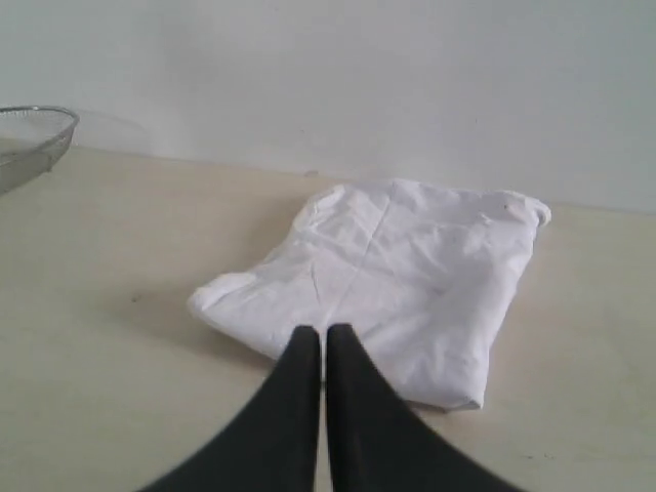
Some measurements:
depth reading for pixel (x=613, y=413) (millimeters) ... 352
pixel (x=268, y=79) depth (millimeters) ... 662
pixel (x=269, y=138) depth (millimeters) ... 706
